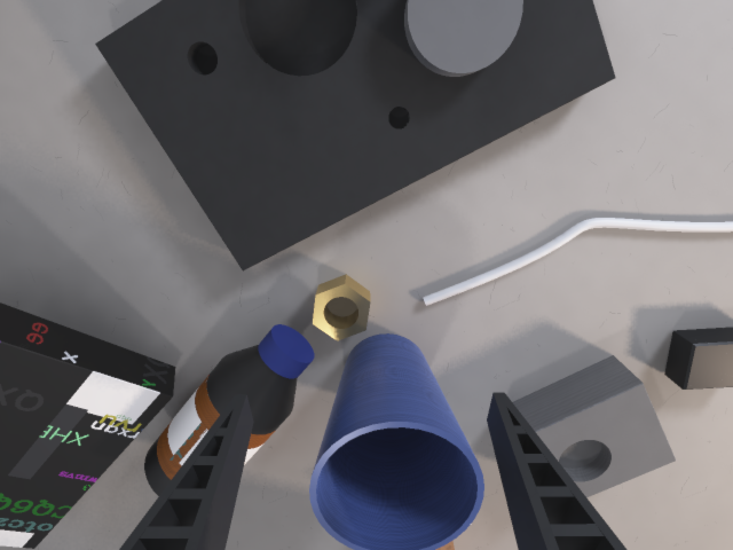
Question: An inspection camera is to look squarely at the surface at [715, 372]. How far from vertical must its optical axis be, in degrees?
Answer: 0°

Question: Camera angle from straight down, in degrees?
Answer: 19°

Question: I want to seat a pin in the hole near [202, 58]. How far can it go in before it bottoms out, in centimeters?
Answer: 1.1 cm

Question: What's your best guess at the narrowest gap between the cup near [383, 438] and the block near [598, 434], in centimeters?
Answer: 5.4 cm

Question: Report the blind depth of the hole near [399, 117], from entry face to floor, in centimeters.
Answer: 0.7 cm

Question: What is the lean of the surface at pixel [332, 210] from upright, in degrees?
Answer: 90°

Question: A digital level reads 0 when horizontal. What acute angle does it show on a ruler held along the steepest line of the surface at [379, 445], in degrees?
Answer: 83°

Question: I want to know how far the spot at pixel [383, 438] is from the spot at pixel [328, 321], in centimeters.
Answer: 7.9 cm

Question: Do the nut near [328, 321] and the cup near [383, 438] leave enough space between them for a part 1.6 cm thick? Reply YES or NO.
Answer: NO

